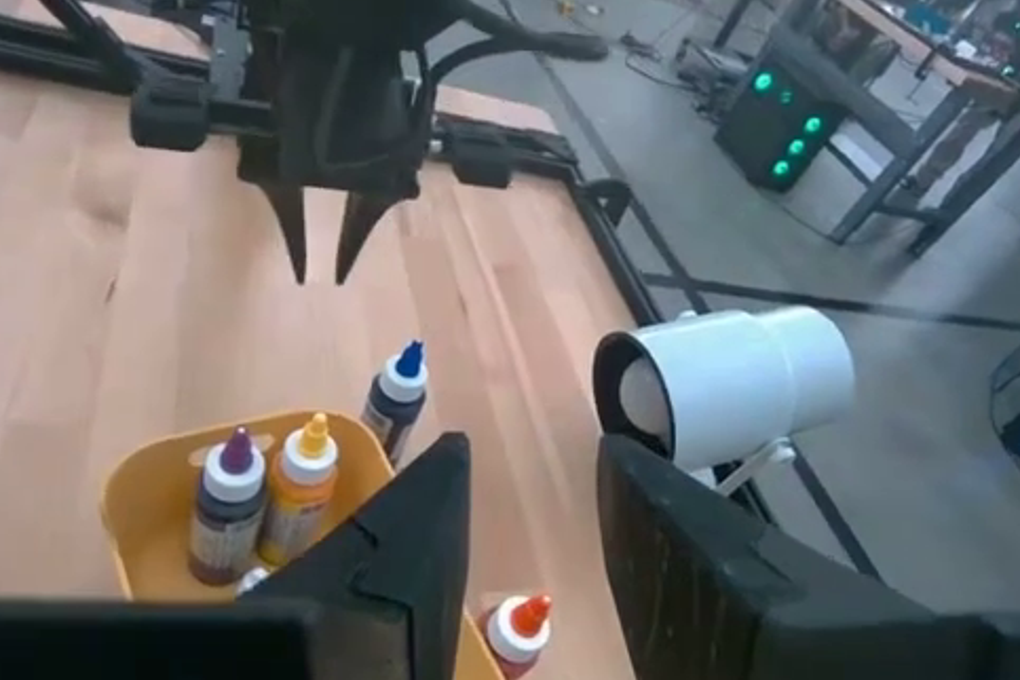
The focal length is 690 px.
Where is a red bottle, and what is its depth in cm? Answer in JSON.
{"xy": [512, 626], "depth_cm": 32.7}
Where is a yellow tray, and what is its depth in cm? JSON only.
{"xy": [150, 482], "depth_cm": 35.0}
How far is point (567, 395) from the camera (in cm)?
59.5
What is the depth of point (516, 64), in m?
3.437
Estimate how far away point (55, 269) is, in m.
0.504
